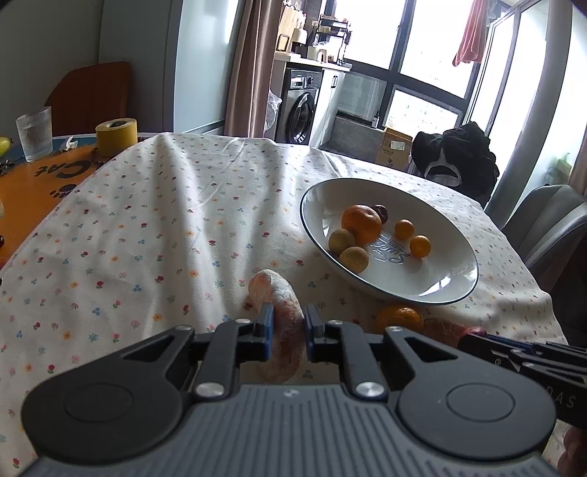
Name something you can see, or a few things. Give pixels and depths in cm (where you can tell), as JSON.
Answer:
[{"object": "ribbed glass", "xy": [35, 134]}, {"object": "flowered tablecloth", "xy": [147, 228], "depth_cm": 26.1}]

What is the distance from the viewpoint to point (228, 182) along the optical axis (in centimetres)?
36.1

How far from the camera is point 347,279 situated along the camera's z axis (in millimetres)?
223

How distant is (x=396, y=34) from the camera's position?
1.968 meters

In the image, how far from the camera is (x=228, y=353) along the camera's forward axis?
0.076m

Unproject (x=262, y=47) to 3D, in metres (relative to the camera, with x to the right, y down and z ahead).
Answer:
(-0.121, -0.898, 1.003)

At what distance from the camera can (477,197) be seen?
1042 millimetres

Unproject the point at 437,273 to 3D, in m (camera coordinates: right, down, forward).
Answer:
(0.168, 0.033, 0.275)

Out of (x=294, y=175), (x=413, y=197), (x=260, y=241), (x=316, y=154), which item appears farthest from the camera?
(x=316, y=154)

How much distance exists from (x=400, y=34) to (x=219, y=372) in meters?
3.015

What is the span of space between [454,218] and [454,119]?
2599mm

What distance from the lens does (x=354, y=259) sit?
0.799 ft

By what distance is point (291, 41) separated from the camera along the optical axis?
5.349ft

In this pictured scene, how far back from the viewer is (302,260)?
0.267 m

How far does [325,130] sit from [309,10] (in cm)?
136.9

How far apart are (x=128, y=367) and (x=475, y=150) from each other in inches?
53.44

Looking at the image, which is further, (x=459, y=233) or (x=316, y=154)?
(x=316, y=154)

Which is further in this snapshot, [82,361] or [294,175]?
[294,175]
